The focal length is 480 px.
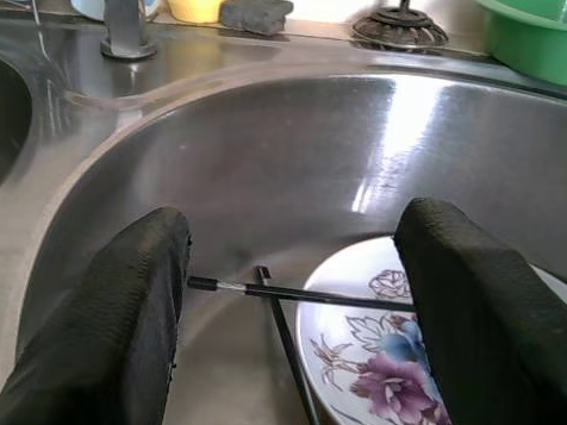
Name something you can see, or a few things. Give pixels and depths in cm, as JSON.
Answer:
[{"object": "flowered plate", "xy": [396, 355], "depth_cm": 31.8}]

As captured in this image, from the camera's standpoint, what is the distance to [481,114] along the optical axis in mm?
353

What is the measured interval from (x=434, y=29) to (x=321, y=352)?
262 mm

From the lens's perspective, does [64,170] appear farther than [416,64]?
No

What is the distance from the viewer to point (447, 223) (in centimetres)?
8.9

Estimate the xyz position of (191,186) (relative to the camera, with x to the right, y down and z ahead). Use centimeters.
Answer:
(-5.7, -1.6, 29.2)

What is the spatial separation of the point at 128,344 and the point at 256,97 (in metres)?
0.270

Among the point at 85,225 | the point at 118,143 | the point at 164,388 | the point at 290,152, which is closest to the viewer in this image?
the point at 164,388

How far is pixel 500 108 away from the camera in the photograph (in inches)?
13.75

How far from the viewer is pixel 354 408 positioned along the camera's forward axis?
0.284 m

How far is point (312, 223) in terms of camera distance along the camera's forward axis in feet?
1.225

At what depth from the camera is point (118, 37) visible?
296 mm

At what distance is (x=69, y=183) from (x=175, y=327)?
0.140 meters

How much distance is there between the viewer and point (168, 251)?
0.271 ft

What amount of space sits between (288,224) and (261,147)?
70 millimetres

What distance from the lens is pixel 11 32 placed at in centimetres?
33.1

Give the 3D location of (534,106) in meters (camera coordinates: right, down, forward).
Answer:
(0.173, -0.074, 0.342)

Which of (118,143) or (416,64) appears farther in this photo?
(416,64)
